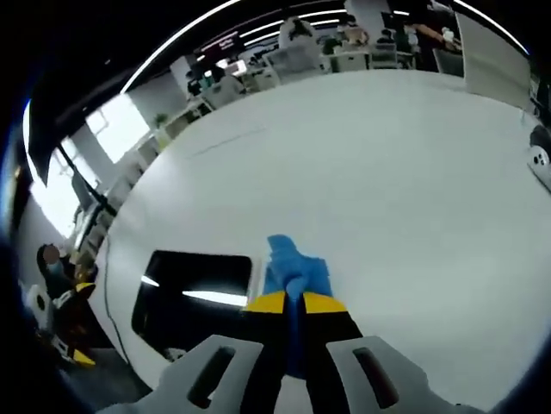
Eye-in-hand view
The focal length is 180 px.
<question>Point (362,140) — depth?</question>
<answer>Approximately 10.9 inches</answer>
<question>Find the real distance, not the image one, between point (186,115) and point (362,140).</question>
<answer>Approximately 186.4 inches</answer>
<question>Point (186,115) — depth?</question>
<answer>Approximately 140.3 inches</answer>
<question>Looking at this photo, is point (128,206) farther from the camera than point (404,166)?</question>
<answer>Yes</answer>
